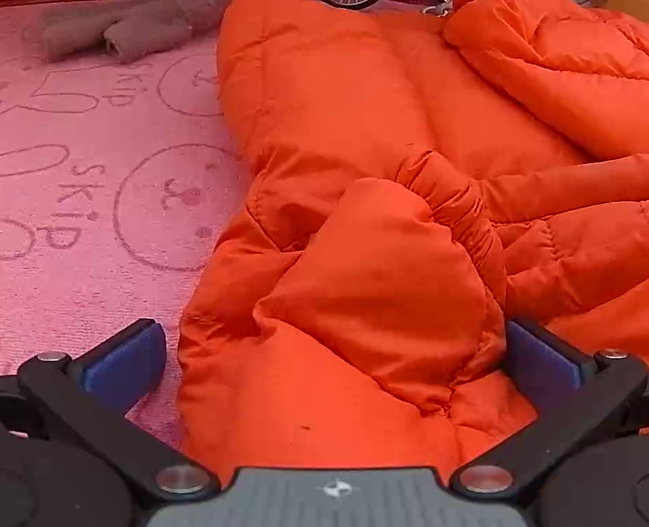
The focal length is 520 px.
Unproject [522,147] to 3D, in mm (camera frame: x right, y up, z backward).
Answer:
(67, 38, -162)

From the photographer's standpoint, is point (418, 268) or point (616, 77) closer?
point (418, 268)

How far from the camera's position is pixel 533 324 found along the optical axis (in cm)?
12.9

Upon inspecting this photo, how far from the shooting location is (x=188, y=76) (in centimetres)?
27.1

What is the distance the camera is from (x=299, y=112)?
16.3 cm

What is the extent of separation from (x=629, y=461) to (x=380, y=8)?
39.9 cm

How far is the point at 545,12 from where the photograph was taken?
0.675ft

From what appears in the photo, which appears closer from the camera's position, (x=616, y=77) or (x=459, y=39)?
(x=616, y=77)

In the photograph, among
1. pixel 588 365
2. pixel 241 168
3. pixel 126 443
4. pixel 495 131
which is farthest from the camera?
pixel 241 168

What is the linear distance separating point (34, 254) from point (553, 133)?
198 millimetres

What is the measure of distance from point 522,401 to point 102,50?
0.984 feet

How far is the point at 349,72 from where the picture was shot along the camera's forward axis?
0.596ft

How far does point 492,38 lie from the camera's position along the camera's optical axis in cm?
18.6

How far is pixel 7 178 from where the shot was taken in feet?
0.647

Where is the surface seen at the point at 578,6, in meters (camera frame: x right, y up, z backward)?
(0.133, 0.131, -0.222)

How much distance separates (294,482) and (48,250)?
0.496 feet

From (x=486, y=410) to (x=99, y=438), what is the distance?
9.0cm

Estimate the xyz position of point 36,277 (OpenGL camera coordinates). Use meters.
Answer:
(-0.103, -0.008, -0.165)

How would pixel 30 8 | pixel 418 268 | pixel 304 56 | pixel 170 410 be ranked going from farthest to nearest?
pixel 30 8
pixel 304 56
pixel 170 410
pixel 418 268

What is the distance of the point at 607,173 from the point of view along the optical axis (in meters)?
0.153

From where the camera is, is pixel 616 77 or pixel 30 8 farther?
pixel 30 8

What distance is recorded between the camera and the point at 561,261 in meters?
0.144

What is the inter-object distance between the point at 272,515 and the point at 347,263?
0.228 ft
